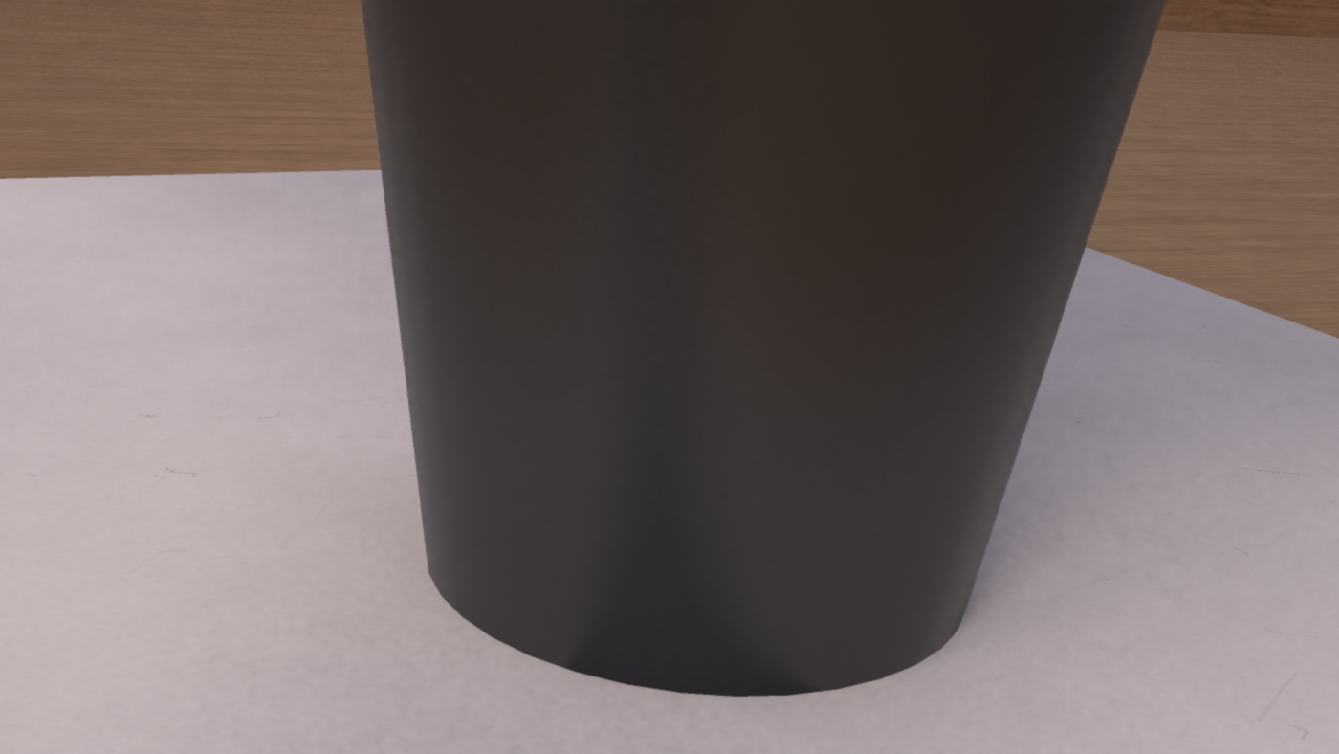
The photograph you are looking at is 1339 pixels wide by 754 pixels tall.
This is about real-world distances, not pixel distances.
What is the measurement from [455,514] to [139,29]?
256.8cm

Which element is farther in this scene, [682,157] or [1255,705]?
[1255,705]

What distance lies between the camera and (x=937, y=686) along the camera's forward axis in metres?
0.153

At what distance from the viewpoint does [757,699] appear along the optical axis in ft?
0.484

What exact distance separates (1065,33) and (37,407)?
13.2 cm

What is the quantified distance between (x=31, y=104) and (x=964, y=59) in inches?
76.32

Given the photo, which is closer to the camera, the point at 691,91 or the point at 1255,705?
the point at 691,91

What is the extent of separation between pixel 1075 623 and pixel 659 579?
0.163 ft

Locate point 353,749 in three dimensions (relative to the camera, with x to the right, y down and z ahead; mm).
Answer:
(-25, 30, 134)

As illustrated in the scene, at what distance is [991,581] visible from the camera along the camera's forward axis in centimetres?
17.6

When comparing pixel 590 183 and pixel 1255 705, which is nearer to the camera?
pixel 590 183

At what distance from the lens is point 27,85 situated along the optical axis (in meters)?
2.002

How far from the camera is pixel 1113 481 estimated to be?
208mm

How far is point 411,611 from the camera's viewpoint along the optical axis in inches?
6.21

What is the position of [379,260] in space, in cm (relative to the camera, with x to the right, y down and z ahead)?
(-4.8, -1.9, 27.7)

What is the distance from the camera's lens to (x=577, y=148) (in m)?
0.128

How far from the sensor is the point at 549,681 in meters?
0.147

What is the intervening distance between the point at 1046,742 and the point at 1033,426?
0.282 feet

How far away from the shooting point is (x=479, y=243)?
13.7cm

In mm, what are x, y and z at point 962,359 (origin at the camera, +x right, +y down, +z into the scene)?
(24, -1, 139)

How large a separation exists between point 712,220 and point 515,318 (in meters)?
0.020
